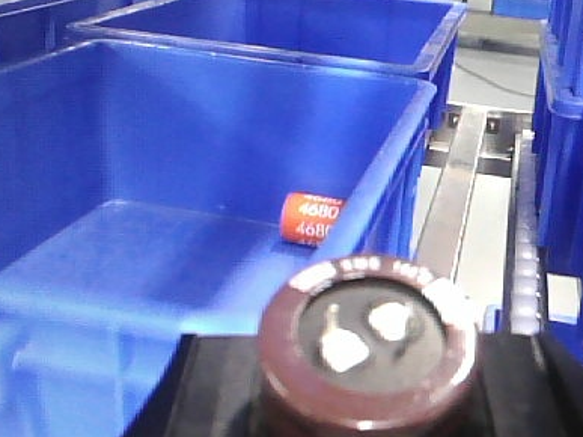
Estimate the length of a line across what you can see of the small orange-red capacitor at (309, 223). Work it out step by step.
Actual span ≈ 4.5 cm
Endpoints: (306, 244), (315, 195)
Span in the image = √((315 - 306)² + (244 - 195)²) = 50 px
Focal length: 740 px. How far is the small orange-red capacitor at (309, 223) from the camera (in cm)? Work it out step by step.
Distance from the camera = focal length × actual span / span in the image = 740 × 4.5 / 50 = 66.6 cm
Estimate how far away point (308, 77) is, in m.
0.651
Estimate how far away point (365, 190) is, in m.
0.401
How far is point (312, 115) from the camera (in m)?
0.661
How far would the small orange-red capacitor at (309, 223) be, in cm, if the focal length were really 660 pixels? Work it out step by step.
Distance from the camera = focal length × actual span / span in the image = 660 × 4.5 / 50 = 59.4 cm
